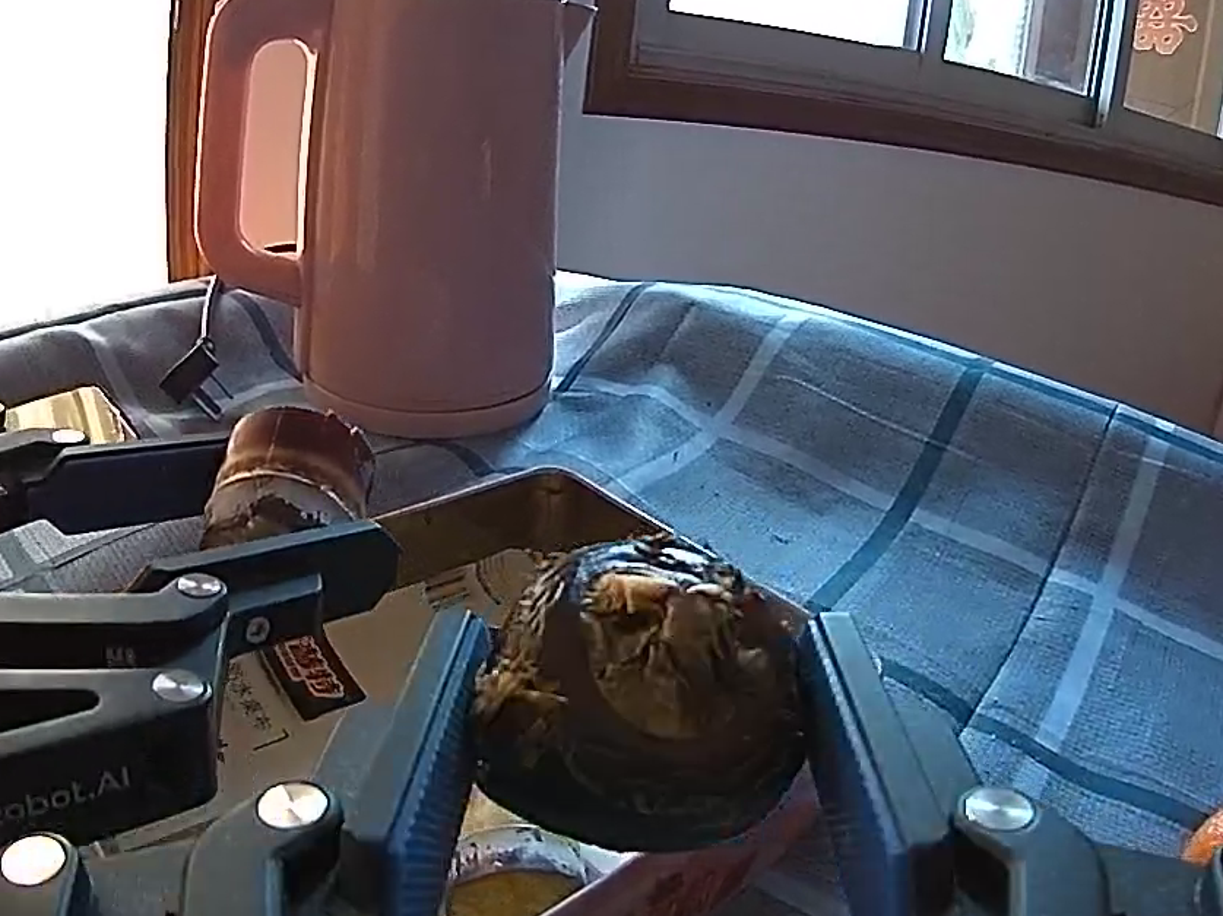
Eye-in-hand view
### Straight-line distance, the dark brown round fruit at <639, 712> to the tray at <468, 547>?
8.8 inches

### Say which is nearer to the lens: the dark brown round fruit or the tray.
the dark brown round fruit

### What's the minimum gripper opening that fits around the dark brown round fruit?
1.5 inches

